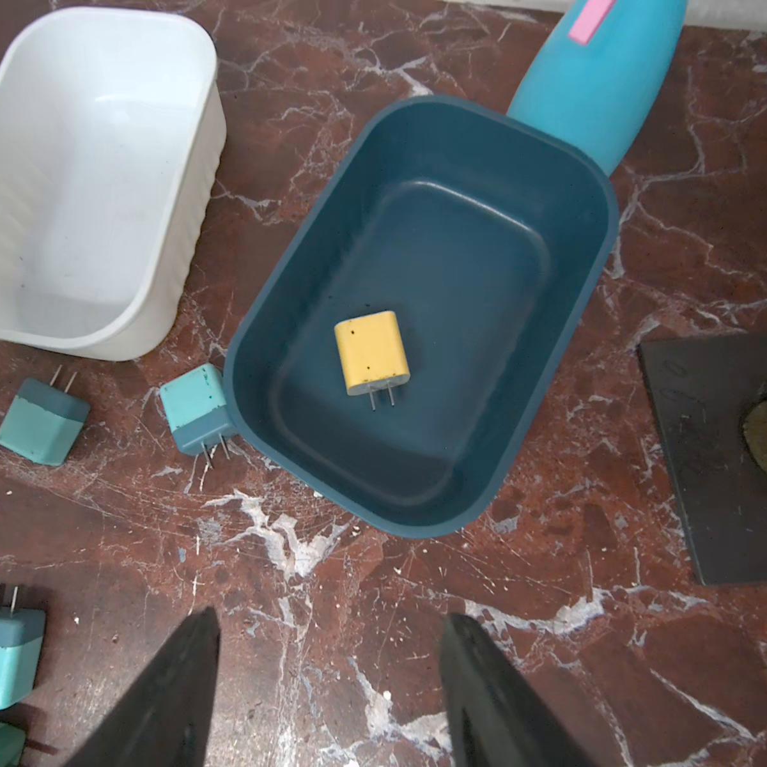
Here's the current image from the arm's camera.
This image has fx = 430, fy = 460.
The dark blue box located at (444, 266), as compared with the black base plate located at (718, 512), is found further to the left in the image.
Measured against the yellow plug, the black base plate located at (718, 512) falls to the right in the image.
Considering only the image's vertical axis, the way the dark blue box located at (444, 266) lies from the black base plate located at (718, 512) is up.
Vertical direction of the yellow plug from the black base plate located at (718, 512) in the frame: up
